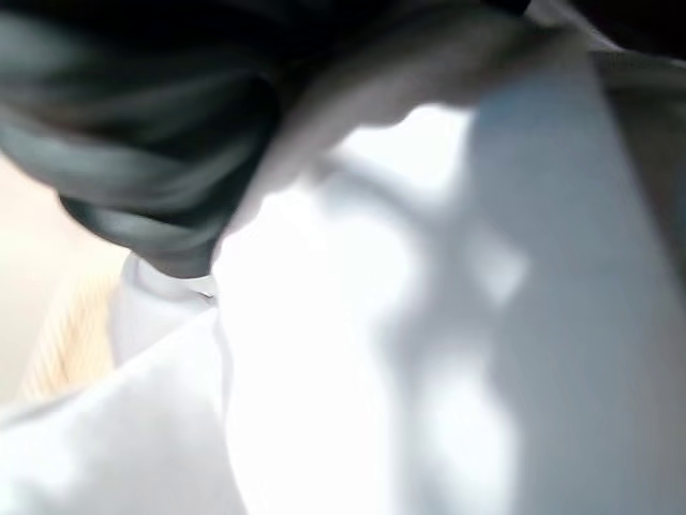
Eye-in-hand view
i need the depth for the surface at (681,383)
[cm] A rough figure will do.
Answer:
8
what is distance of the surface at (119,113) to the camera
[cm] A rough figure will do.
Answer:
7
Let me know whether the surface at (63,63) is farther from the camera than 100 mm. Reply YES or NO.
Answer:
NO
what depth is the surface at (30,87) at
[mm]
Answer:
64
